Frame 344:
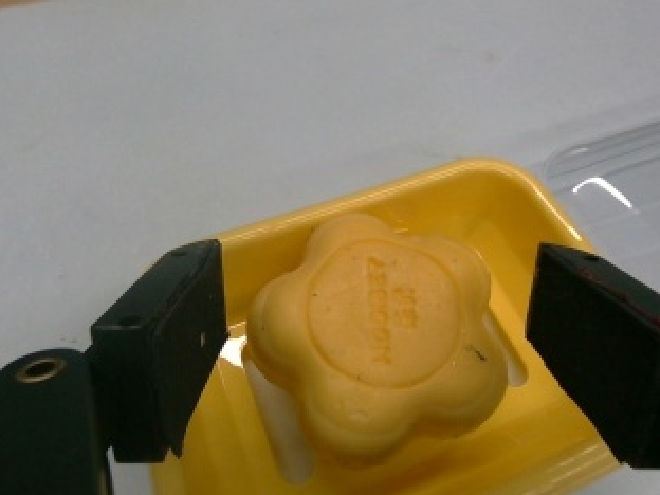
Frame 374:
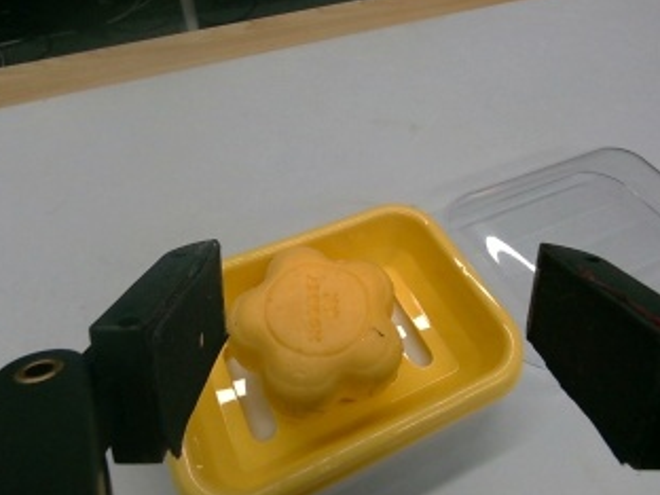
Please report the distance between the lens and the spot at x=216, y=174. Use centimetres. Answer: Around 26.5 cm.
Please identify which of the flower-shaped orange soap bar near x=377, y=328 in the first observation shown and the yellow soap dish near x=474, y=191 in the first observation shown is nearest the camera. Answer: The flower-shaped orange soap bar.
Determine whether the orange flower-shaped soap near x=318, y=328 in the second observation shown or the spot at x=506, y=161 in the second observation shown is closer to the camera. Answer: The orange flower-shaped soap near x=318, y=328 in the second observation shown.
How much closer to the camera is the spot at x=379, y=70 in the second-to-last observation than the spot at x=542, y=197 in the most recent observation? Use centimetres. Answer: 4.0 cm.
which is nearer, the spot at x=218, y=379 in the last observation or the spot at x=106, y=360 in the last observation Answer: The spot at x=106, y=360 in the last observation.
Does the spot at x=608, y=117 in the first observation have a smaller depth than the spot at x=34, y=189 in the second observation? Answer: Yes.
